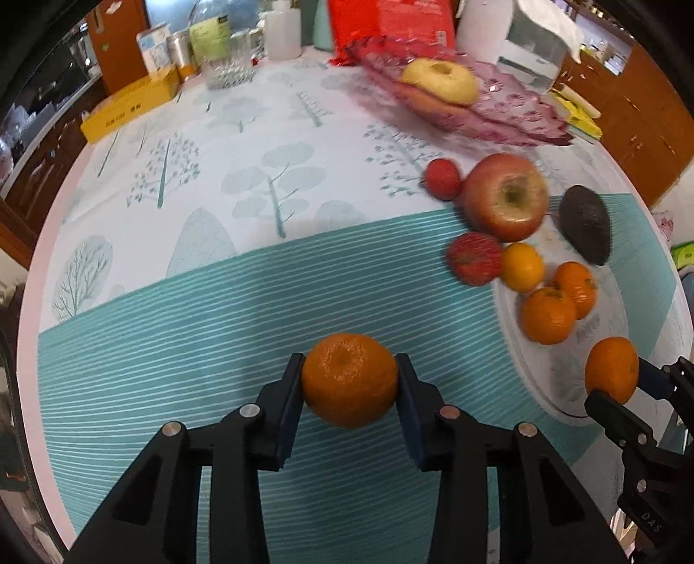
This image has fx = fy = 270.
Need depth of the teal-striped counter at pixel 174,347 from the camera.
13.9 centimeters.
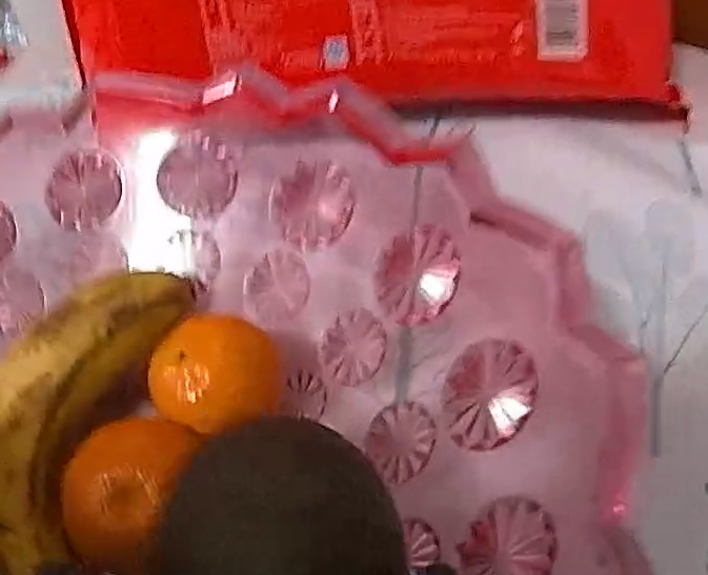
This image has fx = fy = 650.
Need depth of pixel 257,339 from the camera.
18.3 centimeters.
